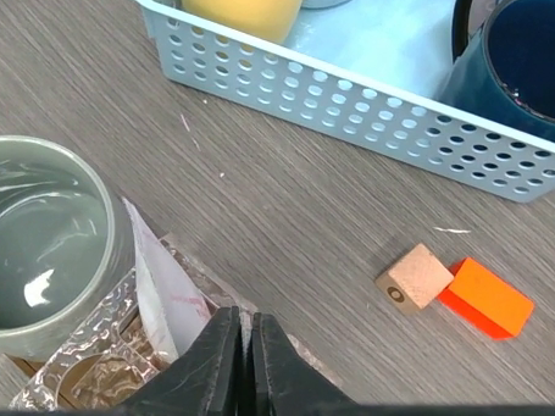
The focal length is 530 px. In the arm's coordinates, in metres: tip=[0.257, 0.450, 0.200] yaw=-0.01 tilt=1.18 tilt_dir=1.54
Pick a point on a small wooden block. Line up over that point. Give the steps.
Small wooden block: at (412, 281)
Going straight down, the gripper lands at: (230, 377)
Error right in the image ~ 0.107 m
Error up in the image ~ 0.055 m
Image right, in the arm's axes = (cos(yaw), sin(yaw)) = (cos(-0.01), sin(-0.01)) = (1.000, -0.010)
Image up, in the arm's axes = (-sin(yaw), cos(yaw)) = (0.010, 1.000)
Move = error right * image right + error up * image up = 0.107 * (1.000, -0.010) + 0.055 * (0.010, 1.000) = (0.108, 0.054) m
Target = tip + move = (0.257, 0.450) + (0.108, 0.054) = (0.365, 0.504) m
Distance to move = sqrt(0.108**2 + 0.054**2) = 0.121 m
Already lined up (within 0.02 m)? 0.121 >= 0.02, so no
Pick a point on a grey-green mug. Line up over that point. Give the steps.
Grey-green mug: at (15, 247)
Going straight down, the gripper lands at: (230, 377)
Error right in the image ~ -0.126 m
Error up in the image ~ 0.070 m
Image right, in the arm's axes = (cos(yaw), sin(yaw)) = (cos(-0.01), sin(-0.01)) = (1.000, -0.010)
Image up, in the arm's axes = (-sin(yaw), cos(yaw)) = (0.010, 1.000)
Move = error right * image right + error up * image up = -0.126 * (1.000, -0.010) + 0.070 * (0.010, 1.000) = (-0.125, 0.071) m
Target = tip + move = (0.257, 0.450) + (-0.125, 0.071) = (0.132, 0.521) m
Distance to move = sqrt((-0.125)**2 + 0.071**2) = 0.144 m
Already lined up (within 0.02 m)? 0.144 >= 0.02, so no
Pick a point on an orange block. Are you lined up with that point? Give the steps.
Orange block: at (481, 298)
Going straight down, the gripper lands at: (230, 377)
Error right in the image ~ 0.152 m
Error up in the image ~ 0.047 m
Image right, in the arm's axes = (cos(yaw), sin(yaw)) = (cos(-0.01), sin(-0.01)) = (1.000, -0.010)
Image up, in the arm's axes = (-sin(yaw), cos(yaw)) = (0.010, 1.000)
Move = error right * image right + error up * image up = 0.152 * (1.000, -0.010) + 0.047 * (0.010, 1.000) = (0.152, 0.045) m
Target = tip + move = (0.257, 0.450) + (0.152, 0.045) = (0.409, 0.495) m
Distance to move = sqrt(0.152**2 + 0.045**2) = 0.159 m
Lined up (within 0.02 m)? 0.159 >= 0.02, so no
